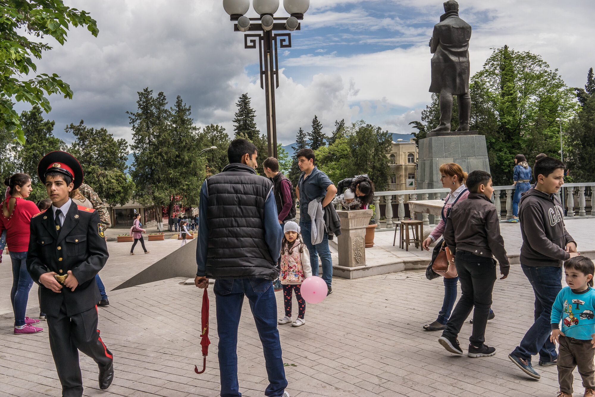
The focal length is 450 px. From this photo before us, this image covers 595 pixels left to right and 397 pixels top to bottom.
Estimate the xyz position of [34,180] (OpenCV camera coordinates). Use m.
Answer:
(-33.14, -2.29, 57.25)

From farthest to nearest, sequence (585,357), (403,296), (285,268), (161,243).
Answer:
1. (161,243)
2. (403,296)
3. (285,268)
4. (585,357)

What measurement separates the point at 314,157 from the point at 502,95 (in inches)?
1811

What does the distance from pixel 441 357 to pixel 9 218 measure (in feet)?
18.3

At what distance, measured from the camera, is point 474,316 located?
4434mm

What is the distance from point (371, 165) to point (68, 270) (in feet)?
204

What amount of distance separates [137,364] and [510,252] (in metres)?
7.54

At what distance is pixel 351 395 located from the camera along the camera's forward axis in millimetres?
3703

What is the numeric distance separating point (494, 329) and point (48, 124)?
65.3 m

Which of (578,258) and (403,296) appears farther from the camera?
(403,296)

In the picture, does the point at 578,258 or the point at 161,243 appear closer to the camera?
the point at 578,258

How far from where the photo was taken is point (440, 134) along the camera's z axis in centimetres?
1414

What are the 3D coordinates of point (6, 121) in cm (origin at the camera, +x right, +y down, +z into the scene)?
(-445, -118, 696)

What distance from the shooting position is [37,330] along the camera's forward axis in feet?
19.3

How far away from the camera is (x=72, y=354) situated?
11.6 feet

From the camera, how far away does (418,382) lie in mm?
3926

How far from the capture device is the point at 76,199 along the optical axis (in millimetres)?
6051

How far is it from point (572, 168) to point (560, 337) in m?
48.4

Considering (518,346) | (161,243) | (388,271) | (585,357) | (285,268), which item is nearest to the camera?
(585,357)

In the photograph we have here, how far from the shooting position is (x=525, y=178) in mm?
12828

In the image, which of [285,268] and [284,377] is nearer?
[284,377]

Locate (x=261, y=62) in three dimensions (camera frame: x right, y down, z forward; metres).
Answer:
(-0.70, -2.62, 8.75)

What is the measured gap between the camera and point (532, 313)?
5.89 meters
